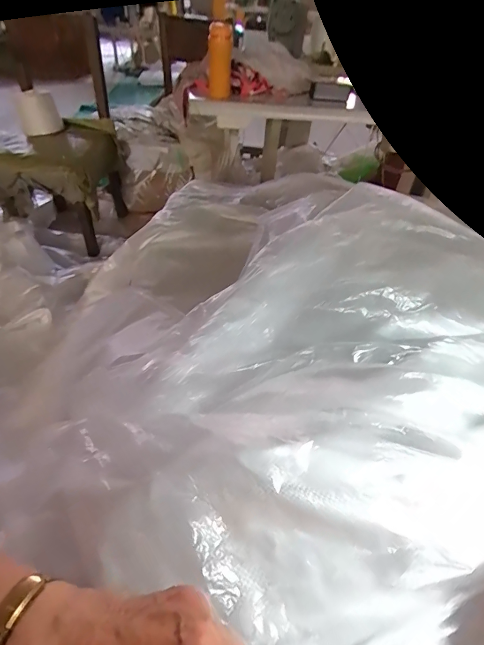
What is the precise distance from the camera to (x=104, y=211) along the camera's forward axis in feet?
6.78

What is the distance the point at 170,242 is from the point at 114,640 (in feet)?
2.98

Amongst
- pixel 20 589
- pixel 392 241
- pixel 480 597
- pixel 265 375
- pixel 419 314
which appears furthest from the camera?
pixel 392 241

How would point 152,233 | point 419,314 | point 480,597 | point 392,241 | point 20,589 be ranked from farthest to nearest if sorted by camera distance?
point 152,233 → point 392,241 → point 419,314 → point 480,597 → point 20,589

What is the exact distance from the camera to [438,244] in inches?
20.57

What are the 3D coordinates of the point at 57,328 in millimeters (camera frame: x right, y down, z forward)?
(-586, 20, 1192)

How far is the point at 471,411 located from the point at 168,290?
71.1cm

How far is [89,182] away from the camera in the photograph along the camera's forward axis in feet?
4.49

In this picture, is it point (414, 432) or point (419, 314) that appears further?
point (419, 314)

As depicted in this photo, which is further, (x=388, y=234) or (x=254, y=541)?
(x=388, y=234)

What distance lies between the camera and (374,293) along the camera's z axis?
427 millimetres

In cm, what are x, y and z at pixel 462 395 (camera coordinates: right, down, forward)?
(18.9, 6.2, 32.1)

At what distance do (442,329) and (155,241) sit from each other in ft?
2.58

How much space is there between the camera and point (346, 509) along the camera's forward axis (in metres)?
0.25

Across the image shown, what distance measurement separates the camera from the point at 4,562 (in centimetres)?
22.3

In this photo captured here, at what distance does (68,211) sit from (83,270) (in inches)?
16.87

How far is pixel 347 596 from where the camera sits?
0.805 ft

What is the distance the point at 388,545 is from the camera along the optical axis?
247 millimetres

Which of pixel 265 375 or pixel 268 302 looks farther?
pixel 268 302

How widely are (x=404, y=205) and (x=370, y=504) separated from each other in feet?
1.62

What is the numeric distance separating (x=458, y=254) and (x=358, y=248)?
0.15 meters

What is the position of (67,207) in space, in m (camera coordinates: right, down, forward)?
(-0.815, -0.535, 1.751)

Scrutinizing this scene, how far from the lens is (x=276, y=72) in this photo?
4.462 ft
